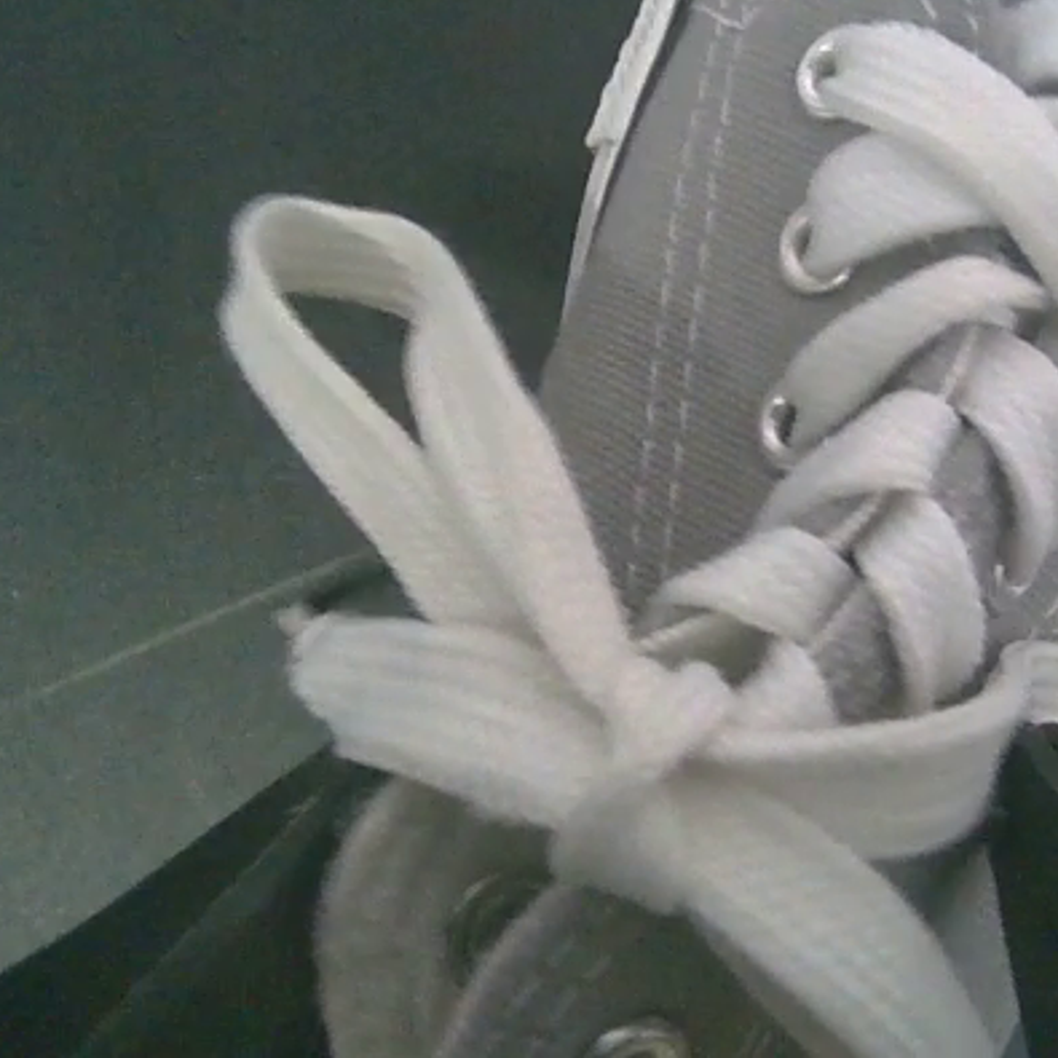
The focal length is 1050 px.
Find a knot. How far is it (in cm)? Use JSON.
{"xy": [620, 837], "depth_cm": 6.3}
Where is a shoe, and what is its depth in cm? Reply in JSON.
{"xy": [1005, 108], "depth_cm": 8.3}
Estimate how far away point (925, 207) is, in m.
0.084
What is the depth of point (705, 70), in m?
0.102
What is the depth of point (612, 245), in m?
0.102
